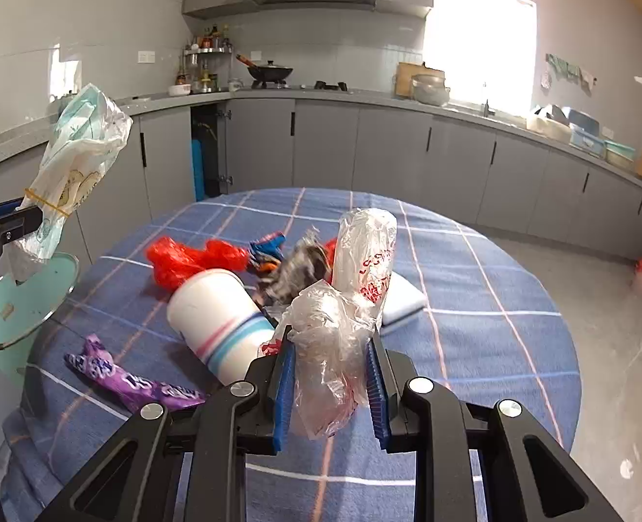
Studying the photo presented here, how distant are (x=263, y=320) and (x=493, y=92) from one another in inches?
97.45

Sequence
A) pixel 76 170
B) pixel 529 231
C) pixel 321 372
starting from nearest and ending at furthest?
pixel 321 372 < pixel 76 170 < pixel 529 231

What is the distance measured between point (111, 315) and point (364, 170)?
169.1 cm

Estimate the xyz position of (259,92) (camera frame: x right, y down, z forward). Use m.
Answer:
(-0.372, -1.008, 1.575)

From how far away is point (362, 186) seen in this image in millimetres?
1807

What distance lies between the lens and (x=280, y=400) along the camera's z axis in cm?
7.5

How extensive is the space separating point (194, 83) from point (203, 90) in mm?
92

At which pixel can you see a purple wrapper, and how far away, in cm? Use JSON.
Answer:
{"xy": [131, 378], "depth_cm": 16.2}

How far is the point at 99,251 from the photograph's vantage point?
0.876m

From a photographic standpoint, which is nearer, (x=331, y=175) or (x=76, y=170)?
(x=76, y=170)

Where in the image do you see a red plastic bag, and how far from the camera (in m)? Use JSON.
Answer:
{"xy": [184, 259], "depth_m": 0.272}

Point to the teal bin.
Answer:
[24, 307]

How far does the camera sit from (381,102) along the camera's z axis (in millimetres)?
1511

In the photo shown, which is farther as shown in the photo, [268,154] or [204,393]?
[268,154]

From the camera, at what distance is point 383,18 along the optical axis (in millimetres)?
1638

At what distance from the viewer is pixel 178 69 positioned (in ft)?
5.665

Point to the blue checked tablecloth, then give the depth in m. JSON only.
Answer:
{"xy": [476, 327], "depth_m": 0.265}

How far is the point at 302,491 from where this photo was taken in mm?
136

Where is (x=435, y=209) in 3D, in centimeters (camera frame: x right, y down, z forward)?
(73.0, -32.6, 179.9)

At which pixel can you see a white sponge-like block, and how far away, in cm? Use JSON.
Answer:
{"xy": [403, 303], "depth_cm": 26.0}

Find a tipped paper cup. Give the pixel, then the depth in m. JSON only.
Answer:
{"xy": [223, 317], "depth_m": 0.191}

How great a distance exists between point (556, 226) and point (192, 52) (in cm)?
298.3

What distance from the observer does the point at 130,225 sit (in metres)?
1.036
